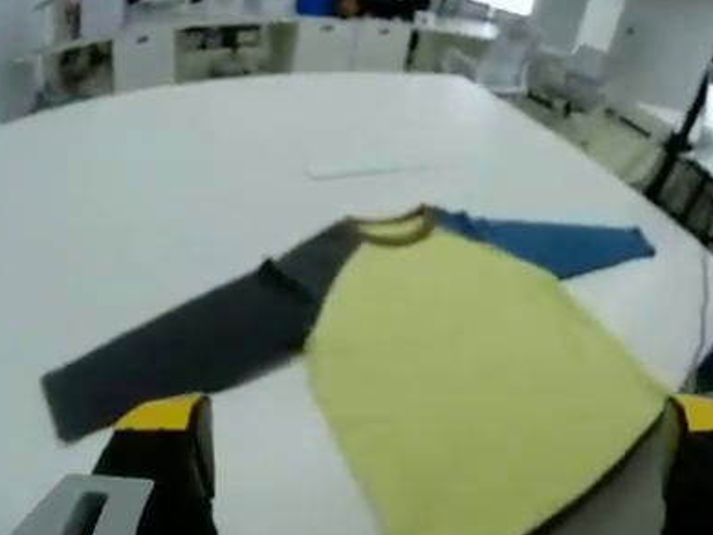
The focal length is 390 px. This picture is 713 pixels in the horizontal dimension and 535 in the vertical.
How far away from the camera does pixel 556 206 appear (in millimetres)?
656

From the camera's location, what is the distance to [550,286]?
47.9 cm

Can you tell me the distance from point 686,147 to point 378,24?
2.080 meters

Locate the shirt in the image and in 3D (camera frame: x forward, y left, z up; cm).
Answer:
(457, 394), at (36.1, -9.5, -12.7)

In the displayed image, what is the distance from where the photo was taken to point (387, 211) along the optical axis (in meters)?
0.586

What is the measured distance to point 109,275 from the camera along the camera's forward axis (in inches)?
16.90

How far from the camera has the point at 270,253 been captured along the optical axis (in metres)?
0.493

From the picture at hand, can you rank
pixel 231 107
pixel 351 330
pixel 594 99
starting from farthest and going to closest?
pixel 594 99 > pixel 231 107 > pixel 351 330

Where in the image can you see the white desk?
(70, 200)

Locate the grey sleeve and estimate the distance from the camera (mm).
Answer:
[173, 339], 378 mm

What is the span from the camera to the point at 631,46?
348.4cm

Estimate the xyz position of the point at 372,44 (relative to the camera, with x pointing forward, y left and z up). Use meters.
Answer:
(2.277, -0.054, 1.460)

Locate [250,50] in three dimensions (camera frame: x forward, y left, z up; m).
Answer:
(4.003, 1.382, 2.500)

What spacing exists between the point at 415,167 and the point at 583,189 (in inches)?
15.04

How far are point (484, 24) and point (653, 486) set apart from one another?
432.9cm

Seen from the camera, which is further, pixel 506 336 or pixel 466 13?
pixel 466 13

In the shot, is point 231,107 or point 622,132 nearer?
point 231,107

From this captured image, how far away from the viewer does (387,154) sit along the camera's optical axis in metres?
0.725

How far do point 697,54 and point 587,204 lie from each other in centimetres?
459.7

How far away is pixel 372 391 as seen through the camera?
361 mm
